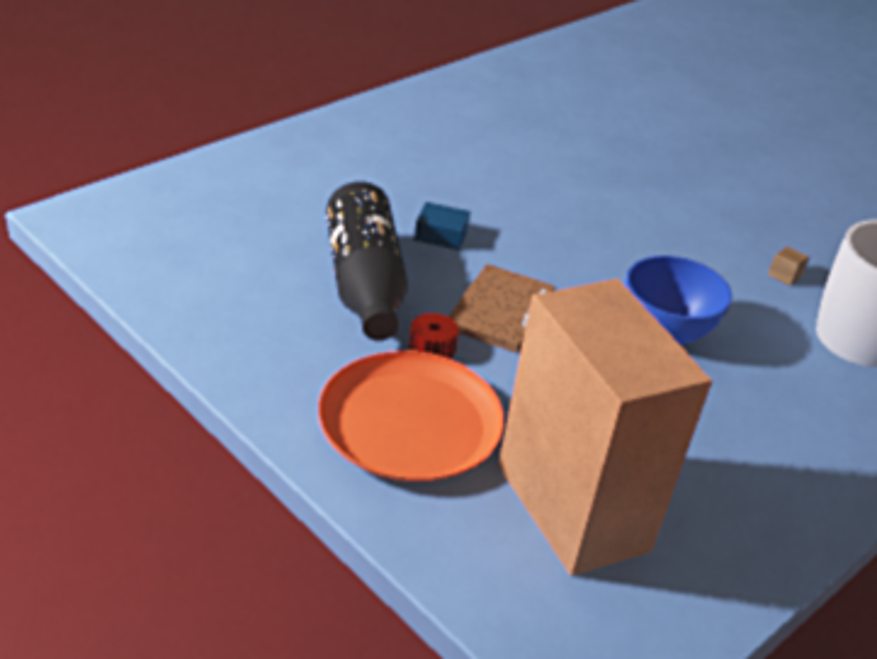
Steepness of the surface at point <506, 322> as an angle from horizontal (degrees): 0
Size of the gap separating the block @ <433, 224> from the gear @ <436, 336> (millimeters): 130
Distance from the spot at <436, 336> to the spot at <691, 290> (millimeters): 245
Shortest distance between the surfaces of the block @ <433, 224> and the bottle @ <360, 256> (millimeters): 24
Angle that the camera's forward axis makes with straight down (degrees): 52
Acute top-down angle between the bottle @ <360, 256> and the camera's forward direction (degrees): 14
